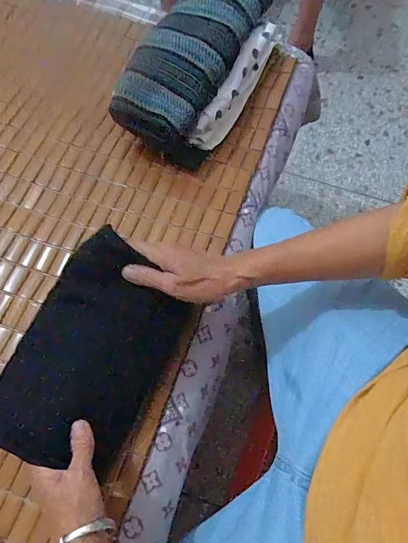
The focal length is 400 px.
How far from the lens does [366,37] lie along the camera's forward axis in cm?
142.0

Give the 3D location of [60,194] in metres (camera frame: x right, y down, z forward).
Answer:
(-0.209, -0.113, 0.596)

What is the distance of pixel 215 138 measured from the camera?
59.0 centimetres

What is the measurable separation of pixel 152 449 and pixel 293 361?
19.1 cm

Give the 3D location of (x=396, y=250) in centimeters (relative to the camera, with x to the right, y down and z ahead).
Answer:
(17.5, -1.9, 35.5)

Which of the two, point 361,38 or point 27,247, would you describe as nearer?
point 27,247

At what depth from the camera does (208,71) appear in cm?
56.4

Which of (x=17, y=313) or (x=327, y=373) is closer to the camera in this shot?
(x=327, y=373)

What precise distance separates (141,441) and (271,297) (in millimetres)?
235

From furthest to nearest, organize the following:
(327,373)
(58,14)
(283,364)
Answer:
1. (58,14)
2. (283,364)
3. (327,373)

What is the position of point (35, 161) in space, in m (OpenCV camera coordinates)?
(-0.254, -0.166, 0.620)

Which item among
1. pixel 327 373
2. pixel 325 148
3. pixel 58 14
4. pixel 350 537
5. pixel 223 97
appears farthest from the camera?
pixel 325 148

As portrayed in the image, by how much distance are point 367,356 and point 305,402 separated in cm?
8.1

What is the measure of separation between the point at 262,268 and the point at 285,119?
1.164 feet

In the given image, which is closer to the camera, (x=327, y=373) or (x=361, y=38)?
(x=327, y=373)

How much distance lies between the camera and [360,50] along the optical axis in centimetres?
141.6

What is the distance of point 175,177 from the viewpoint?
23.74 inches

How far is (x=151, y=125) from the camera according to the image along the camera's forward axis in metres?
0.57

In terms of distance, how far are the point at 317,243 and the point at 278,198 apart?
0.75 meters

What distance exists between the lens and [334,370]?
39.6 cm

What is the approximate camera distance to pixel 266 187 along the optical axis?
59.5 centimetres

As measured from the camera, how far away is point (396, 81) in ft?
4.32

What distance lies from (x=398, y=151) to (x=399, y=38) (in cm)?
52.9
